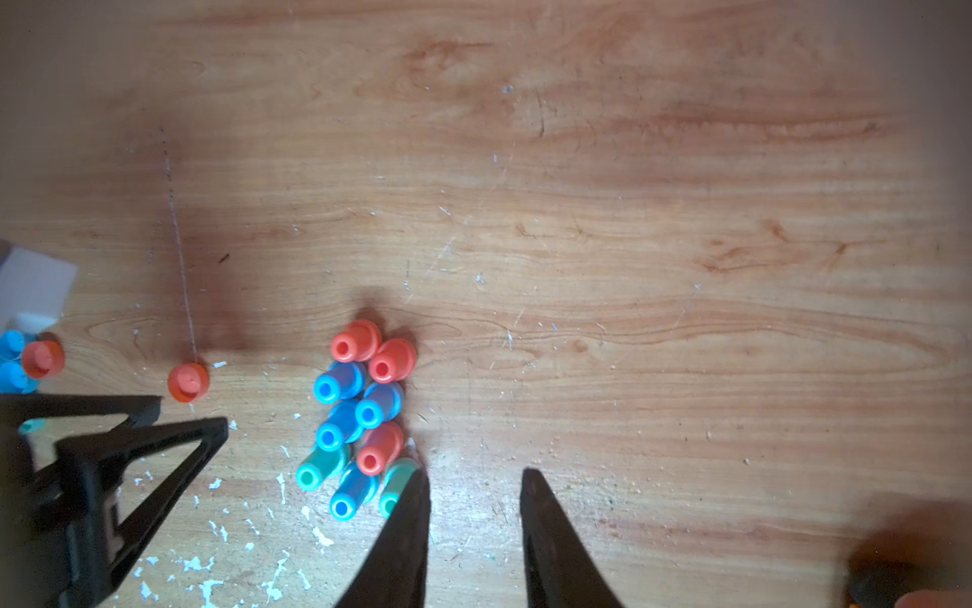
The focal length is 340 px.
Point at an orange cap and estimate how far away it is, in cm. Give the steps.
Position in the image: (188, 381)
Edge pixels: (179, 365), (197, 398)
Span in the image = √((197 - 179)² + (398 - 365)²) = 38 px
Physical span ≈ 2.6 cm
Distance = focal length × physical span / span in the image = 340 × 2.6 / 38 = 23.3 cm
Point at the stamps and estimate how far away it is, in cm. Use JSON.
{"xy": [364, 416], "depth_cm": 20.6}
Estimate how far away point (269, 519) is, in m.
0.251
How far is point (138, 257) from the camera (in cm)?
25.4
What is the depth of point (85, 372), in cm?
26.1
